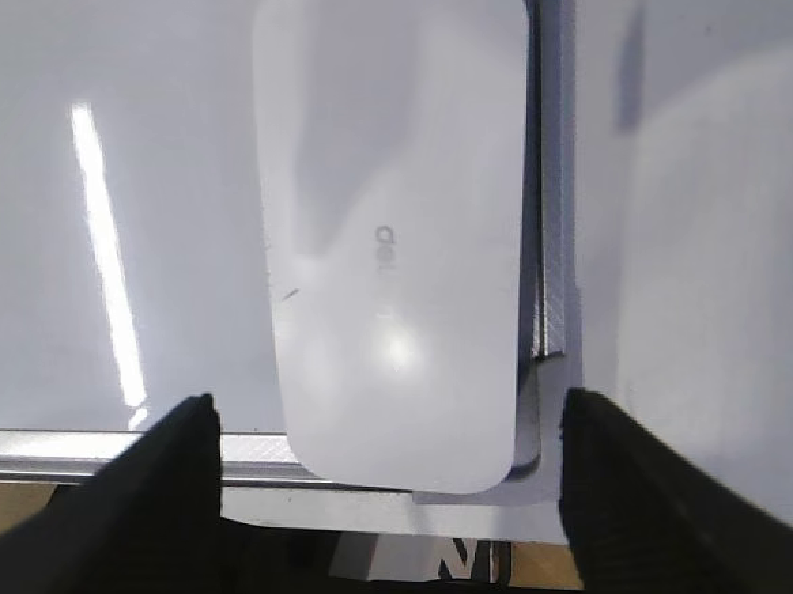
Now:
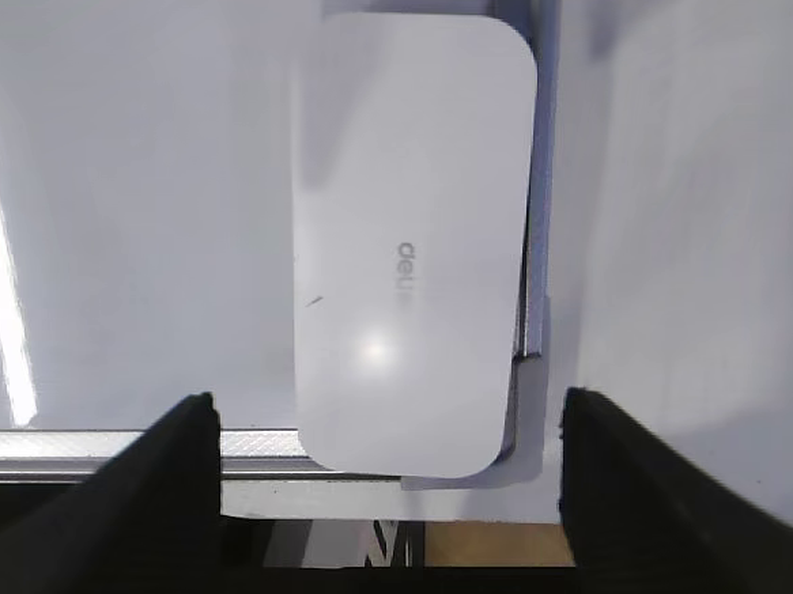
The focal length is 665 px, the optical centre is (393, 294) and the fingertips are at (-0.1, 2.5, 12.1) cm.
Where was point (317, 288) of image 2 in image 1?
[293, 280]
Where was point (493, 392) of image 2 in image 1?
[496, 396]
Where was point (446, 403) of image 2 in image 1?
[444, 408]
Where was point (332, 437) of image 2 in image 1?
[321, 444]
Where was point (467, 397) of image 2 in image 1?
[466, 402]
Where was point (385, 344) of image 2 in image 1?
[372, 341]
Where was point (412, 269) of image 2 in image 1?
[393, 256]
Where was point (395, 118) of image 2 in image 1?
[365, 84]
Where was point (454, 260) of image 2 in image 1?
[440, 244]
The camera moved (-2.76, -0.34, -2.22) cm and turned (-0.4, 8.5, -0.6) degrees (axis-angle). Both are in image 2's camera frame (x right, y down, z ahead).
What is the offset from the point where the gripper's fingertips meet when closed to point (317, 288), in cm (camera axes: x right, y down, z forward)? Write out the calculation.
Same point in image 1: (293, 280)
Lens distortion: small
With the camera's turn undone = (293, 280) rotated by (0.4, -8.5, 0.6) degrees = (189, 273)
Parallax in x = 189 - 317 = -128 px
Pixels from centre = 189 - 393 = -204 px
Depth = (focal length * move right - pixels from centre * move ahead) / parallax = (665 * (-2.76) - (-204) * (-2.22)) / (-128) = (-1835.4 - 452.88) / (-128) = -2288.28 / (-128) = 17.9 cm
Right of the camera = (x - centre x) * depth / focal length = (317 - 393) * 17.9 / 665 = -2.0 cm
Down from the camera = (y - centre y) * depth / focal length = (288 - 294) * 17.9 / 665 = -0.2 cm
Offset = (right, down, depth) - fingertips = (-2.0, -0.2, 17.9) - (-0.1, 2.5, 12.1) = (-1.9, -2.7, 5.8) cm
If I closed now, would that point be between the fingertips? no
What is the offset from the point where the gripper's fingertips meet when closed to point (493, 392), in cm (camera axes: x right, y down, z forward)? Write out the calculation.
Same point in image 1: (496, 396)
Lens distortion: small
With the camera's turn undone = (496, 396) rotated by (0.4, -8.5, 0.6) degrees = (395, 391)
Parallax in x = 395 - 493 = -98 px
Pixels from centre = 395 - 393 = 2 px
Depth = (focal length * move right - pixels from centre * move ahead) / parallax = (665 * (-2.76) - 2 * (-2.22)) / (-98) = (-1835.4 - (-4.44)) / (-98) = -1830.96 / (-98) = 18.7 cm
Right of the camera = (x - centre x) * depth / focal length = (493 - 393) * 18.7 / 665 = 2.8 cm
Down from the camera = (y - centre y) * depth / focal length = (392 - 294) * 18.7 / 665 = 2.8 cm
Offset = (right, down, depth) - fingertips = (2.8, 2.8, 18.7) - (-0.1, 2.5, 12.1) = (2.9, 0.3, 6.6) cm
If I closed now, would that point be between the fingertips? no
